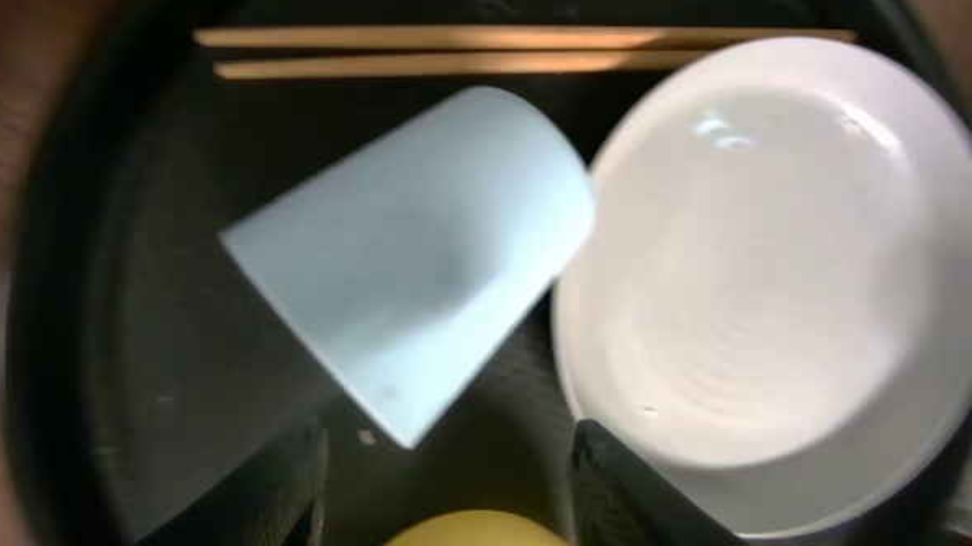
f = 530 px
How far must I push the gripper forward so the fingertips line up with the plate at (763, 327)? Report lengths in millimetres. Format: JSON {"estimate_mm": 112}
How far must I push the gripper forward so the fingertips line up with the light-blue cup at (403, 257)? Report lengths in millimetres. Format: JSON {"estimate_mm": 40}
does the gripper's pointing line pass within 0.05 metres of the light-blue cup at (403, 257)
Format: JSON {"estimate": true}
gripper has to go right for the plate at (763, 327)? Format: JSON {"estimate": true}
